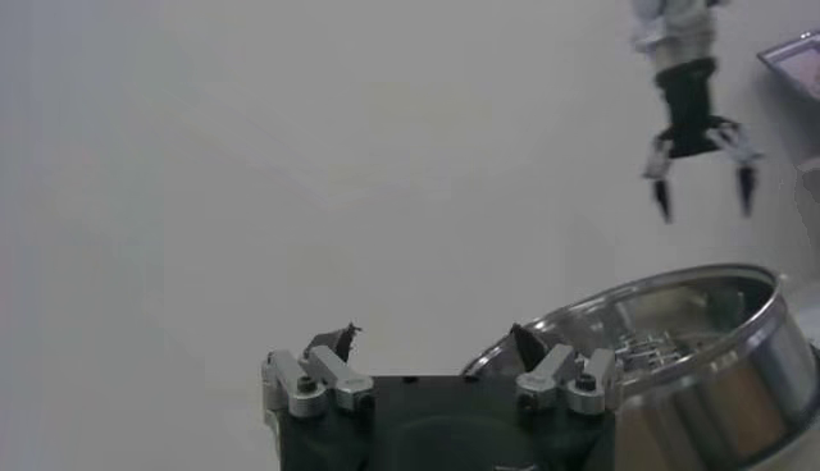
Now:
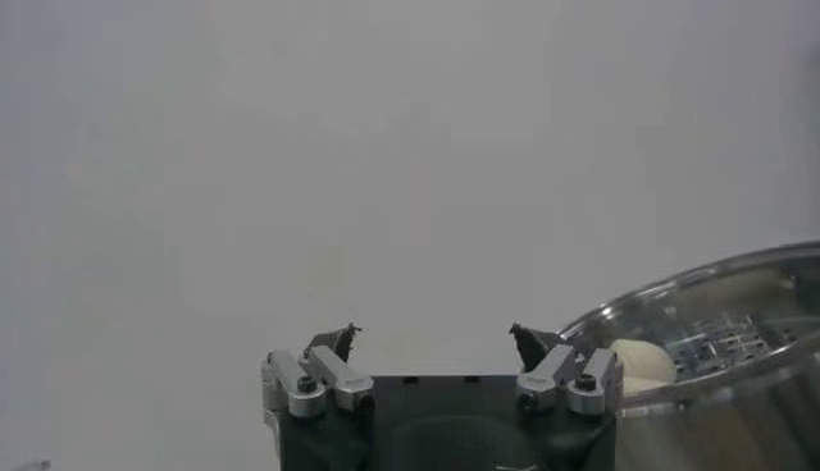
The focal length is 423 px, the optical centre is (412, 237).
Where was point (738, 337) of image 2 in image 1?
[657, 350]
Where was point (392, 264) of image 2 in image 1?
[336, 272]
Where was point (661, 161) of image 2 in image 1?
[599, 184]
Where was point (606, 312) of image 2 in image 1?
[540, 326]
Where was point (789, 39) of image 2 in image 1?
[711, 81]
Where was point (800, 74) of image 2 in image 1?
[719, 114]
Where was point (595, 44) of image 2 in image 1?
[542, 69]
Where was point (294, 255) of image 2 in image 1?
[234, 259]
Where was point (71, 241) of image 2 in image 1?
out of view
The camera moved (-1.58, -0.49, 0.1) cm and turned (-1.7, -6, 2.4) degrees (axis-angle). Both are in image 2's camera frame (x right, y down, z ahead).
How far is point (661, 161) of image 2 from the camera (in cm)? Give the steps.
In image 1: (599, 184)
Lens distortion: small
Corrected for the turn = (599, 184) rotated by (1.7, 6, -2.4) degrees = (653, 159)
Shift in x = 653 - 661 = -8 px, too small to triangulate
Estimated depth ~ 75.7 cm
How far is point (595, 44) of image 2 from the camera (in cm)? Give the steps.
In image 1: (542, 69)
Lens distortion: small
Corrected for the turn = (542, 69) rotated by (1.7, 6, -2.4) degrees = (586, 41)
Shift in x = 586 - 595 = -9 px, too small to triangulate
Estimated depth ~ 77.3 cm
